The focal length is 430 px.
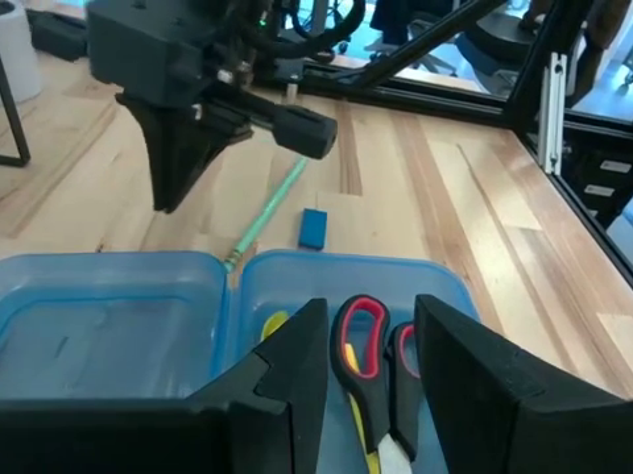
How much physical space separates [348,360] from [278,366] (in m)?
0.169

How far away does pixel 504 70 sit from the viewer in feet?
6.667

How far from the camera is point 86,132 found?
396 mm

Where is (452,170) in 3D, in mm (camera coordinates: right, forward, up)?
(149, 462, 73)

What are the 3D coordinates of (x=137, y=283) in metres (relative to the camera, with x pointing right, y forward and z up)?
(-0.105, 0.255, -0.028)

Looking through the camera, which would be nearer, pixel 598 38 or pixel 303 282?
pixel 303 282

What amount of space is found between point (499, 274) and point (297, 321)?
0.292 metres

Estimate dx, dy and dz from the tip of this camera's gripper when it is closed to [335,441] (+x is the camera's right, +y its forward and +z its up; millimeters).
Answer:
(-4, 105, -84)

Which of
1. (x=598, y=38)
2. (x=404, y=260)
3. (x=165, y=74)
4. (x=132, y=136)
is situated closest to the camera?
(x=165, y=74)

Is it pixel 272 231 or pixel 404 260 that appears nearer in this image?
pixel 404 260

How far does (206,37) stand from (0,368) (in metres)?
0.192

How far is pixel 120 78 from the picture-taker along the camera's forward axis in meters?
0.209

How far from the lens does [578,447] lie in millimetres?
45

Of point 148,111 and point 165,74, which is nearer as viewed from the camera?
point 165,74

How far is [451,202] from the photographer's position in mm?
410

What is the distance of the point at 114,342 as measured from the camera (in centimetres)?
23.8

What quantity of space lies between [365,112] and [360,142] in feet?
0.276

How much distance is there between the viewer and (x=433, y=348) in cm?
8.9

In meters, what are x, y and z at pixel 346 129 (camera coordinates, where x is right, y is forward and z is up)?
(0.035, 0.492, 0.124)

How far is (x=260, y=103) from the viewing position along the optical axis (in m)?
0.256

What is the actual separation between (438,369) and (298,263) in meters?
0.185

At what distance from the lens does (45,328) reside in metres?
0.237

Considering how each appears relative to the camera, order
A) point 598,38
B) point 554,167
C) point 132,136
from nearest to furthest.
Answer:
point 132,136
point 554,167
point 598,38

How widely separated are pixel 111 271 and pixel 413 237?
8.96 inches

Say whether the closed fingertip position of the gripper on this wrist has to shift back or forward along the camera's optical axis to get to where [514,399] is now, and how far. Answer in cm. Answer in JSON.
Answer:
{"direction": "back", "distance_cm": 5.1}

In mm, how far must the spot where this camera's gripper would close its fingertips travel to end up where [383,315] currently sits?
160

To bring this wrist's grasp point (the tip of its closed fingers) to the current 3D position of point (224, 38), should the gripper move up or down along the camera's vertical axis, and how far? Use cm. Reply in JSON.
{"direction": "up", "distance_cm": 12.1}
